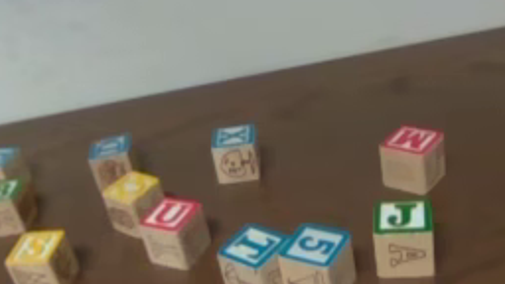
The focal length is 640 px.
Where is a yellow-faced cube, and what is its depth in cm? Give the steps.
Location: (133, 196)
Edges: (114, 228), (144, 174)
Size in the image = sqrt((144 - 114)^2 + (228 - 174)^2) = 62 px
True size ≈ 4.2 cm
Distance from the camera = focal length * true size / size in the image = 640 * 4.2 / 62 = 43.4 cm
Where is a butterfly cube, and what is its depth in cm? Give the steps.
Location: (251, 251)
Edges: (219, 265), (278, 267)
Size in the image = sqrt((278 - 219)^2 + (267 - 265)^2) = 59 px
True size ≈ 3.3 cm
Distance from the camera = focal length * true size / size in the image = 640 * 3.3 / 59 = 35.8 cm
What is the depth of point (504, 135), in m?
0.436
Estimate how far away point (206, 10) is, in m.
0.589
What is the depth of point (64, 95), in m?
0.637
